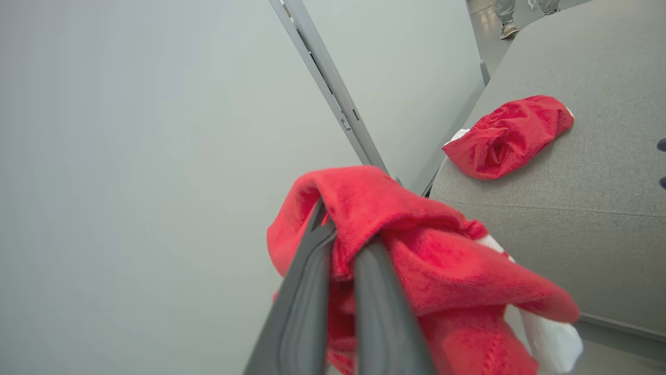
The actual length of the garment at column 512, row 133 is close to 20.4 centimetres.
The garment at column 512, row 133 has a depth from the camera of 43.0 centimetres.
